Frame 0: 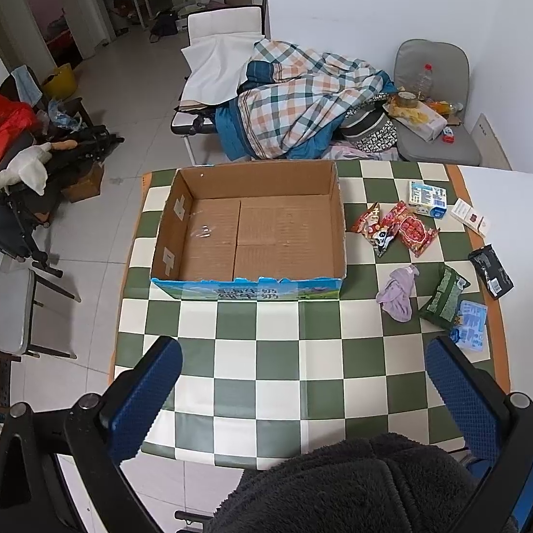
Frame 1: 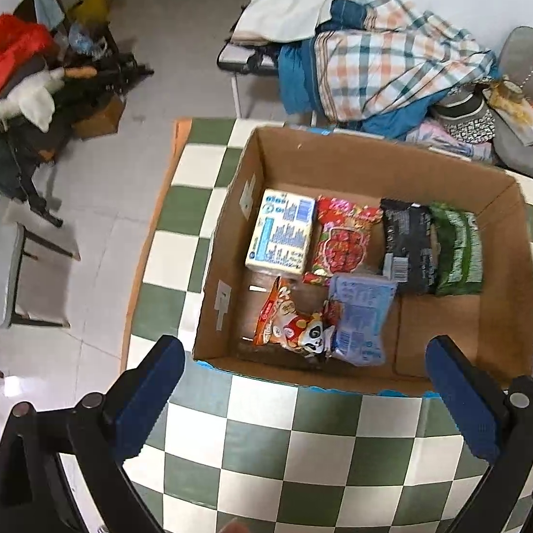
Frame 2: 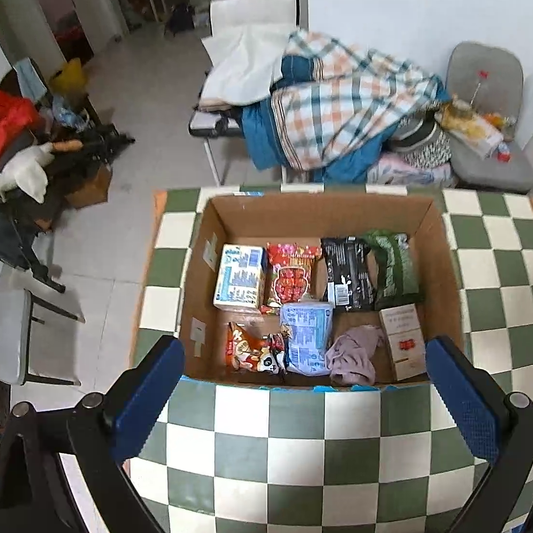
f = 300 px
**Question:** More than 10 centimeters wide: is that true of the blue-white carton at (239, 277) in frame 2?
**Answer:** No.

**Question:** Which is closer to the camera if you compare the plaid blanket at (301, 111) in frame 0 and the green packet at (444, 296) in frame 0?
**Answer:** The green packet.

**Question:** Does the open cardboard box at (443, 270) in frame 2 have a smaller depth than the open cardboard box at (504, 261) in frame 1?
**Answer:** No.

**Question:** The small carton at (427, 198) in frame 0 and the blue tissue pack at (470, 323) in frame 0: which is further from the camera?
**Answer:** The small carton.

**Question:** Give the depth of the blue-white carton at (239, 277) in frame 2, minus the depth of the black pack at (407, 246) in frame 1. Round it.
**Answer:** 5 centimeters.

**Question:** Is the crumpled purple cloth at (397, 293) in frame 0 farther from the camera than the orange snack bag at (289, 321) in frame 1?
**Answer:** Yes.

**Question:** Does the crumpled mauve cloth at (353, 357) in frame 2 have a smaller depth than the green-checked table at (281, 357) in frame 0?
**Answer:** Yes.

